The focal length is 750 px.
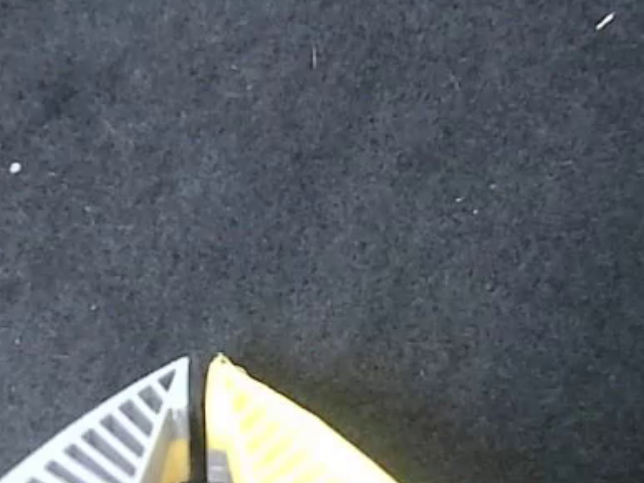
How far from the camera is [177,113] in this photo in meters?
0.139

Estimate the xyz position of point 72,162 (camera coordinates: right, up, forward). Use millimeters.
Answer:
(-46, 15, 136)

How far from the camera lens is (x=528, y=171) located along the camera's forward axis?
143 millimetres

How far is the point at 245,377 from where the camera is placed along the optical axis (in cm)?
12.0

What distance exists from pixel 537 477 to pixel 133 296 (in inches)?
3.04

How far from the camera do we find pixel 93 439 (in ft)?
0.341

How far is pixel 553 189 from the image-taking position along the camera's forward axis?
14.3 centimetres

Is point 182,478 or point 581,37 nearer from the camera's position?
point 182,478

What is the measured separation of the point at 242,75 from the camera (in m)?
0.141

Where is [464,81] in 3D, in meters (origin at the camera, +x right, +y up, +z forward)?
(0.026, 0.029, 0.145)

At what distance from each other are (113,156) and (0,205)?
0.074ft

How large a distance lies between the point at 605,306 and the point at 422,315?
0.032m

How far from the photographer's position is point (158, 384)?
0.116 meters

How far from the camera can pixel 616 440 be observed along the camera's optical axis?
13.6 centimetres

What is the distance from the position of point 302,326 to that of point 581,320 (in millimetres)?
49

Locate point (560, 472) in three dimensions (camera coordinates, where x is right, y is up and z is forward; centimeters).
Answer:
(4.1, -4.0, 13.4)

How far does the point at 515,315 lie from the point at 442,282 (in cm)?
1.4

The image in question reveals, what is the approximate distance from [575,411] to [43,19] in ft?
0.395

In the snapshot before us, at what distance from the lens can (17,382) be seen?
129 mm
